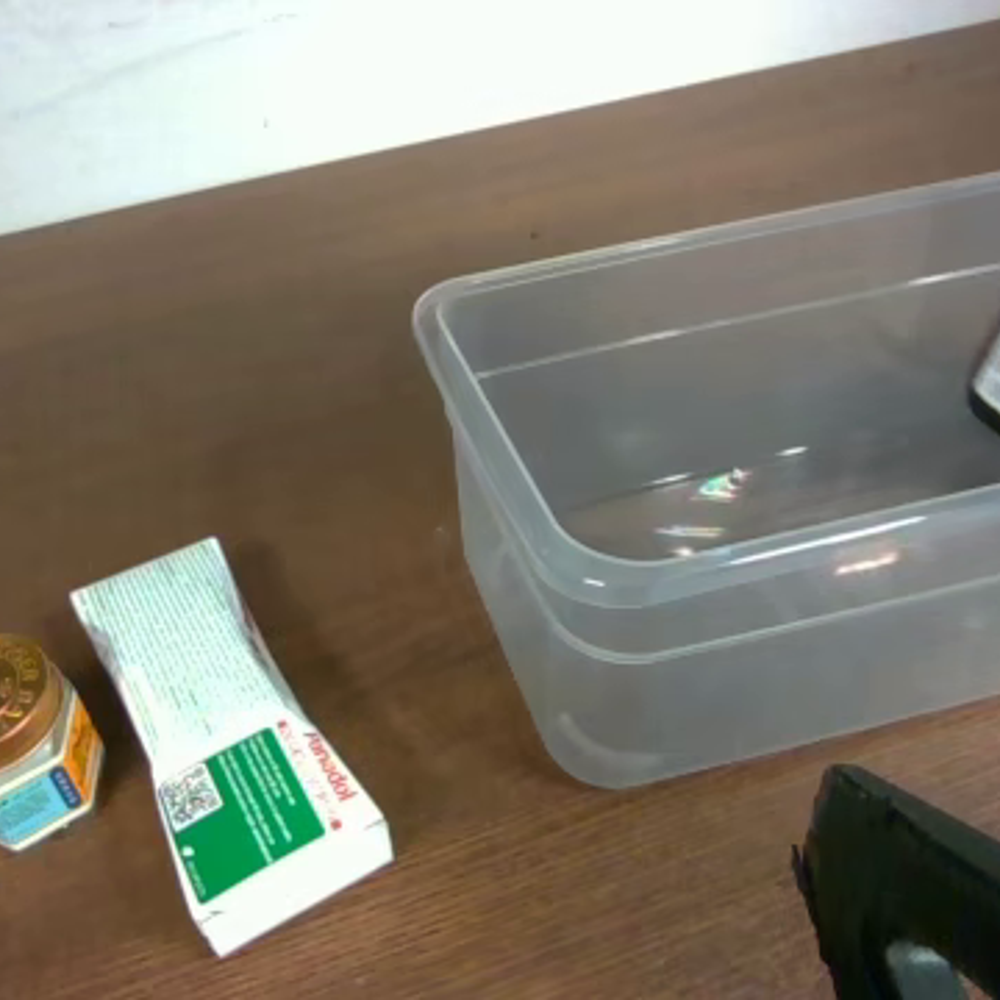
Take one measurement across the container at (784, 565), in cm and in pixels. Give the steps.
Actual size ≈ 15.5 cm
Edges: (802, 213), (911, 715)
Size in pixels = √((911 − 802)² + (715 − 213)²) = 514 px
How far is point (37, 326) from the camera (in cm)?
47.3
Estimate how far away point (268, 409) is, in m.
0.400
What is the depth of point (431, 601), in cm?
31.0
